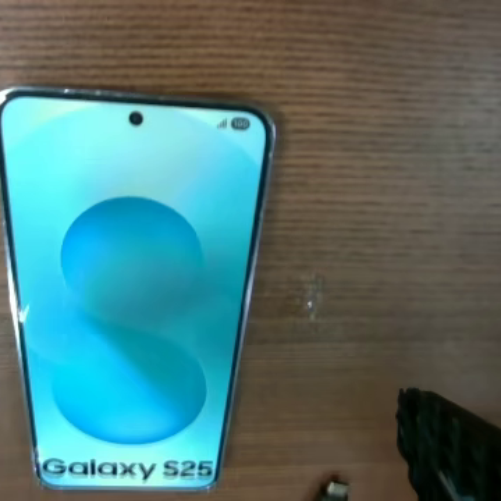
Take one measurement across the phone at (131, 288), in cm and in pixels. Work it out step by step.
Physical size ≈ 7.2 cm
Opposite edges: (9, 287), (249, 290)
Apparent size = √((249 - 9)² + (290 - 287)²) = 240 px
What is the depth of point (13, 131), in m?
0.114
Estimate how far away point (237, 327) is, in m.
0.146
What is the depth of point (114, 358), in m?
0.147
